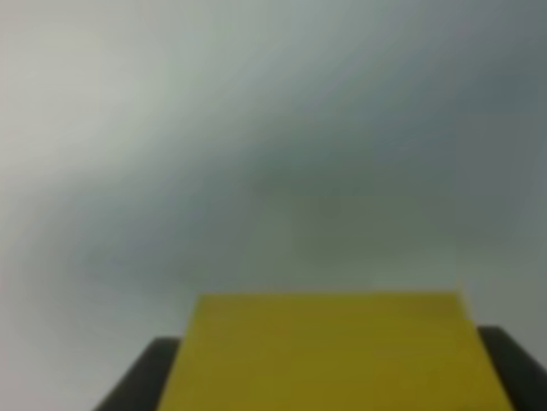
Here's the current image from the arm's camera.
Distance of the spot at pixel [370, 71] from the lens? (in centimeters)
about 13.4 centimeters

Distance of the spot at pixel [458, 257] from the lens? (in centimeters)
about 14.5 centimeters

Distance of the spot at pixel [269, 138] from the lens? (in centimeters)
about 13.7 centimeters

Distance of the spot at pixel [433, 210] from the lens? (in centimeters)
about 14.2 centimeters

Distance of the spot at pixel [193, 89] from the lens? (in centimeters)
about 13.4 centimeters

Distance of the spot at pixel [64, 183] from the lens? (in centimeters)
about 13.8 centimeters

